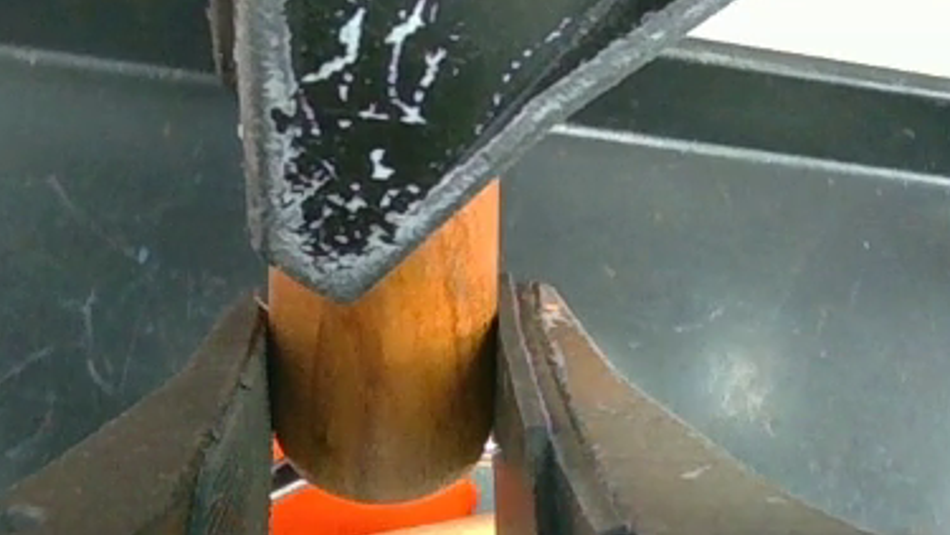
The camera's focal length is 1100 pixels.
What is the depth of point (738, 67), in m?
0.235
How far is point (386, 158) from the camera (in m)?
0.099
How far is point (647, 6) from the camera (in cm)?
9.3
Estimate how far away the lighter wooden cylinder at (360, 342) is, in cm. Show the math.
Actual size ≈ 2.5 cm
Edge pixels: (274, 342), (492, 342)
Size in pixels = 492 - 274 = 218 px
Distance from the camera = focal length × actual size / size in pixels = 1100 × 2.5 / 218 = 12.6 cm
